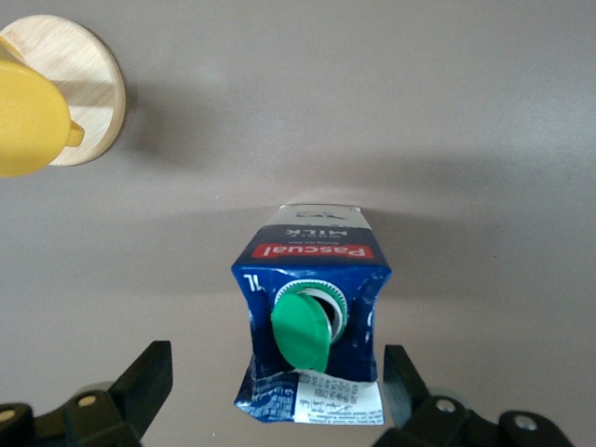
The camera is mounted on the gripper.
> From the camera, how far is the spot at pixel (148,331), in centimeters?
37.8
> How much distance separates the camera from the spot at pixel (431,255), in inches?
13.4
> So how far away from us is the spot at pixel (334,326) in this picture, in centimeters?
13.1
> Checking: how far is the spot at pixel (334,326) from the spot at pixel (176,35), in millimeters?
303
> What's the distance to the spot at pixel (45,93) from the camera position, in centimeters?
20.4
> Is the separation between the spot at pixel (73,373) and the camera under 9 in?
No.
